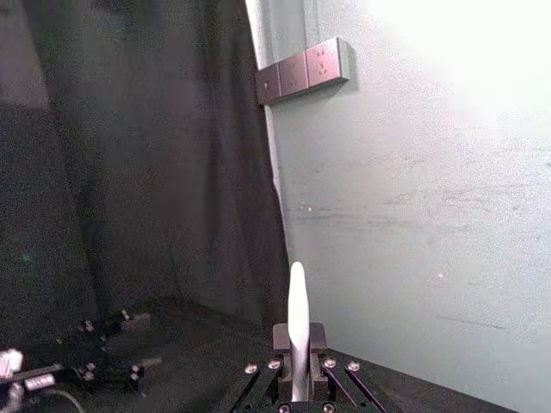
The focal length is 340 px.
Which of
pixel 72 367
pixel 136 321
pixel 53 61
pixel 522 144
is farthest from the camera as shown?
pixel 53 61

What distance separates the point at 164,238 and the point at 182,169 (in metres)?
0.185

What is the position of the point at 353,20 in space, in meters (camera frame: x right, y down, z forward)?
(0.172, -0.410, 0.736)

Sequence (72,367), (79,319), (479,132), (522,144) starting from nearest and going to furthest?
(72,367) < (522,144) < (479,132) < (79,319)

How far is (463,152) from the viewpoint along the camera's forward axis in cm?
63.2

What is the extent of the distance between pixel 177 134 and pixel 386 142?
0.507 m

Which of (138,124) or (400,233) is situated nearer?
(400,233)

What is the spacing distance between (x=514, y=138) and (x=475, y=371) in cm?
45.8

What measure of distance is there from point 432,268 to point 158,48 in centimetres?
81.1

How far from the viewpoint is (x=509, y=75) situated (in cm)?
56.7

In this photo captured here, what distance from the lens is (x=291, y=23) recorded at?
33.28 inches

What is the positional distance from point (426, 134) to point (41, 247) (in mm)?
831

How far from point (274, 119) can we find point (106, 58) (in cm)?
43.0

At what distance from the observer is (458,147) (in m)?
0.637

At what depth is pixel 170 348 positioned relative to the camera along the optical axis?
23.28 inches

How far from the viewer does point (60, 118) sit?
28.36 inches

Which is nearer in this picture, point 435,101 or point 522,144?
point 522,144

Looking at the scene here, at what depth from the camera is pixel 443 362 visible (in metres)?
0.717

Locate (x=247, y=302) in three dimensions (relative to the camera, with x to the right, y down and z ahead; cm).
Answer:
(-7.8, 27.2, 96.7)

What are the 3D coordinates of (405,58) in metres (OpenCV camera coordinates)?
(0.261, -0.298, 0.677)

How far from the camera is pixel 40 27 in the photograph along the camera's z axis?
2.255 ft

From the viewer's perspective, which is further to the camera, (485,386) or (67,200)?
(67,200)

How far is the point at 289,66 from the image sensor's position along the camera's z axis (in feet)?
2.720
